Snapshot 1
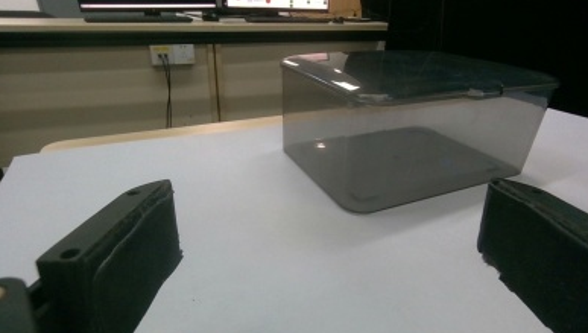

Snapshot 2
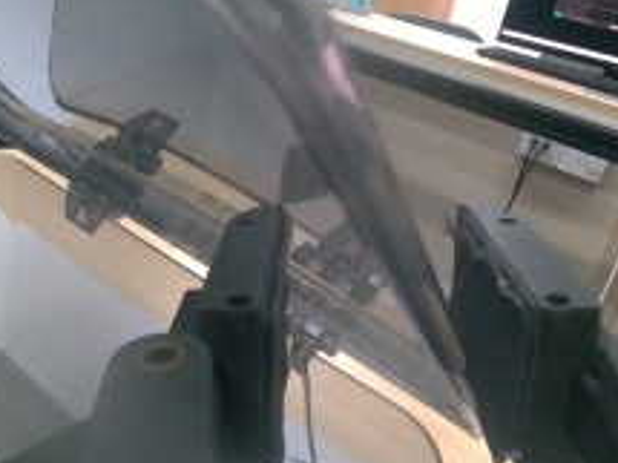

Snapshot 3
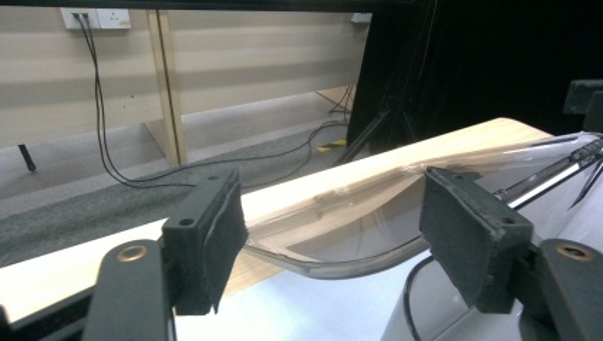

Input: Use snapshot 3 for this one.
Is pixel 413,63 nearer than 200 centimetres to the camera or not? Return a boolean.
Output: true
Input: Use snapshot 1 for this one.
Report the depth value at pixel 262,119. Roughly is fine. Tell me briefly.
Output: About 55 centimetres.
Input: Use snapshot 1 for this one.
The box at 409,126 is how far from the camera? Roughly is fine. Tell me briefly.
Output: 25 centimetres or so.
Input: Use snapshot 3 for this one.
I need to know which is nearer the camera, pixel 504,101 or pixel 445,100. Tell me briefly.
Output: Pixel 504,101.
